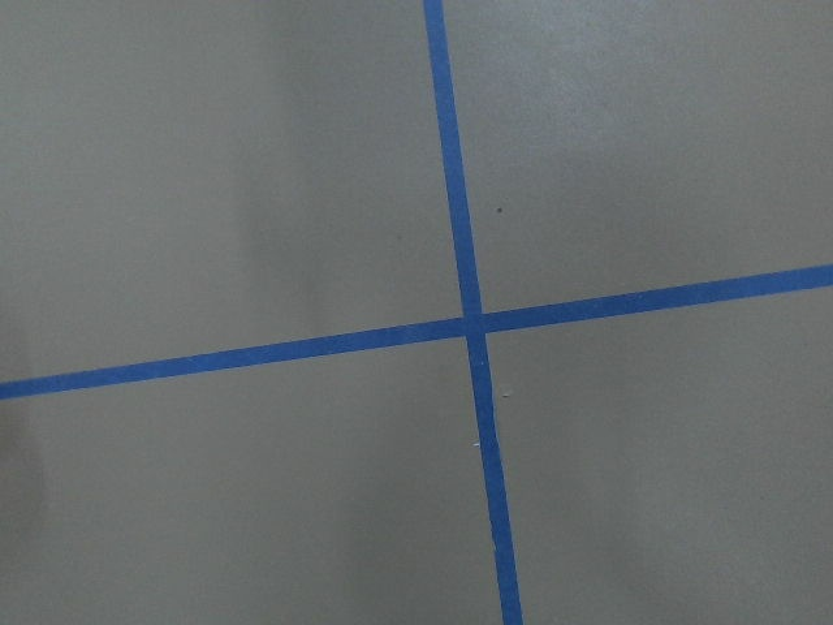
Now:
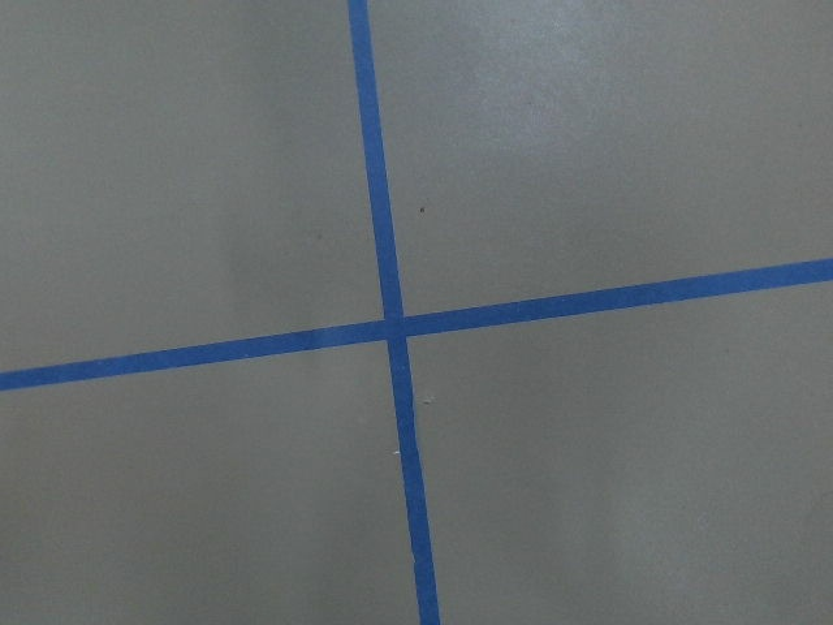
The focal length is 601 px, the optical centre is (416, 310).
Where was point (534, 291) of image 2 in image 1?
[611, 287]
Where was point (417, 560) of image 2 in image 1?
[497, 548]
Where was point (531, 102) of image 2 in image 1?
[607, 103]
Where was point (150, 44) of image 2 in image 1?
[232, 55]
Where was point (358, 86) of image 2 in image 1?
[435, 91]
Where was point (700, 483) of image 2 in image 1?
[779, 474]
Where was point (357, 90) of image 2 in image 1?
[434, 95]
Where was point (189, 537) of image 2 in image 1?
[277, 524]
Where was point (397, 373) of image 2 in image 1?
[476, 368]
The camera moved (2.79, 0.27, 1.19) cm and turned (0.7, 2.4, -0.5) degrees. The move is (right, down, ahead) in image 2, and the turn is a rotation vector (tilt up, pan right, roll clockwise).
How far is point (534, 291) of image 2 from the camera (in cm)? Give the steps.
Match in image 1: (611, 287)
Lens distortion: small
With the camera's turn undone = (611, 287) rotated by (-0.7, -2.4, 0.5) degrees = (584, 296)
Shift in x = 584 - 534 = 50 px
Pixels from centre = 584 - 416 = 168 px
Depth = (focal length * move right - pixels from centre * move ahead) / shift = (601 * 2.79 - 168 * 1.19) / 50 = (1676.79 - 199.92) / 50 = 1476.87 / 50 = 29.5 cm
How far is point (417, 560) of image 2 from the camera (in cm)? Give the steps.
Match in image 1: (497, 548)
Lens distortion: small
With the camera's turn undone = (497, 548) rotated by (-0.7, -2.4, 0.5) degrees = (470, 556)
Shift in x = 470 - 417 = 53 px
Pixels from centre = 470 - 416 = 54 px
Depth = (focal length * move right - pixels from centre * move ahead) / shift = (601 * 2.79 - 54 * 1.19) / 53 = (1676.79 - 64.26) / 53 = 1612.53 / 53 = 30.4 cm
